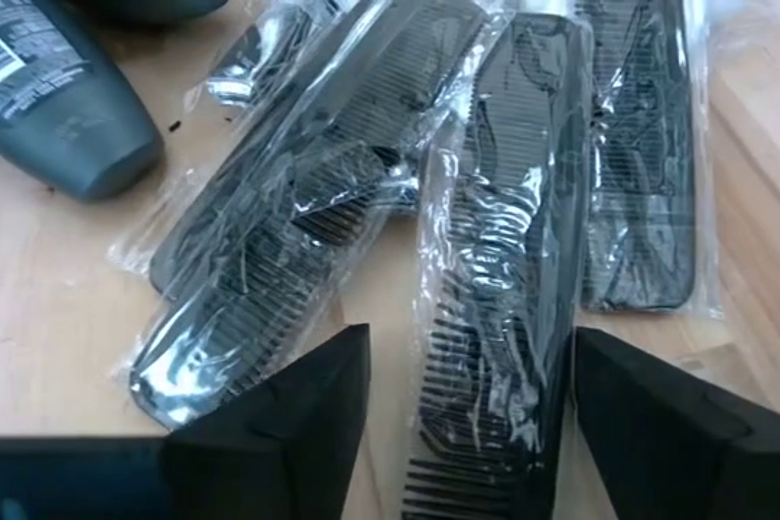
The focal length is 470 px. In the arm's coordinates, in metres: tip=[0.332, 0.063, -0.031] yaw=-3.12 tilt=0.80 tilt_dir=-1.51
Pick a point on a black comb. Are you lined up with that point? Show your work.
Black comb: pixel (484, 461)
Spot straight below the gripper: (469, 342)
Error right in the picture ~ 0.001 m
Error up in the picture ~ -0.026 m
Picture right, in the arm's axes = (cos(yaw), sin(yaw)) = (cos(-3.12), sin(-3.12)) = (-1.000, -0.022)
Picture up, in the arm's axes = (-sin(yaw), cos(yaw)) = (0.022, -1.000)
Move = error right * picture right + error up * picture up = 0.001 * (-1.000, -0.022) + (-0.026) * (0.022, -1.000) = (-0.002, 0.026) m
New position = tip + move = (0.332, 0.063) + (-0.002, 0.026) = (0.330, 0.089) m
Length of the move = sqrt((-0.002)**2 + 0.026**2) = 0.026 m
Lined up (within 0.02 m)? 0.026 >= 0.02, so no
